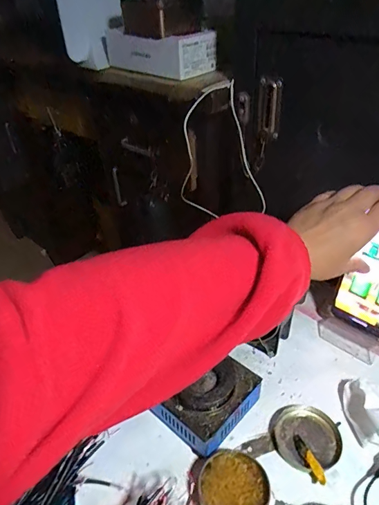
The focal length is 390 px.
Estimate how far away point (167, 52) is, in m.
0.60
